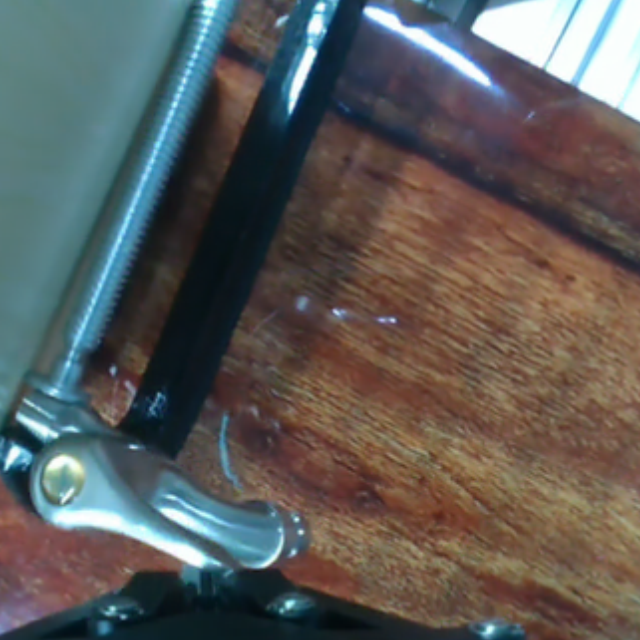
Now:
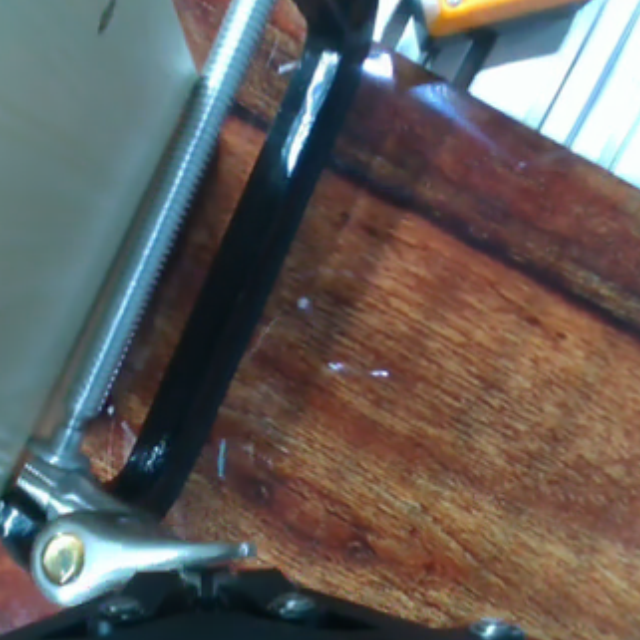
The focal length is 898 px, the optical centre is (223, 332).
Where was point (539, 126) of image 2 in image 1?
[545, 64]
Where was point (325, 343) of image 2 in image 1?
[330, 290]
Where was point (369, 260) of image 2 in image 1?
[373, 204]
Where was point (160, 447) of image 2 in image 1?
[162, 393]
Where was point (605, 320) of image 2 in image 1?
[614, 260]
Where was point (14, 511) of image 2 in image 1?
[14, 446]
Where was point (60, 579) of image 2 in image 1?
[60, 500]
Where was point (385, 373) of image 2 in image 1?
[392, 320]
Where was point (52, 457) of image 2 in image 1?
[51, 389]
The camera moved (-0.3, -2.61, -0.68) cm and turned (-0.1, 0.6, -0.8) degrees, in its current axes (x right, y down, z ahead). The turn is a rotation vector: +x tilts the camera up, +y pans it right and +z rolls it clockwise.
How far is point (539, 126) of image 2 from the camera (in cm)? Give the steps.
Match in image 1: (545, 64)
Lens distortion: small
With the camera's turn undone = (545, 64) rotated by (0.1, -0.6, 0.8) degrees = (538, 68)
Parallax in y = 68 − 126 = -58 px
Pixels from centre = 68 − 332 = -264 px
Depth = (focal length × move down − pixels from centre × move ahead) ÷ parallax = (898 × (-2.61) − (-264) × (-0.68)) ÷ (-58) = (-2343.78 − 179.52) ÷ (-58) = -2523.3 ÷ (-58) = 43.5 cm
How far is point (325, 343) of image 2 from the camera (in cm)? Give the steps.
Match in image 1: (330, 290)
Lens distortion: small
With the camera's turn undone = (330, 290) rotated by (0.1, -0.6, 0.8) degrees = (321, 290)
Parallax in y = 290 − 343 = -53 px
Pixels from centre = 290 − 332 = -42 px
Depth = (focal length × move down − pixels from centre × move ahead) ÷ parallax = (898 × (-2.61) − (-42) × (-0.68)) ÷ (-53) = (-2343.78 − 28.56) ÷ (-53) = -2372.34 ÷ (-53) = 44.8 cm
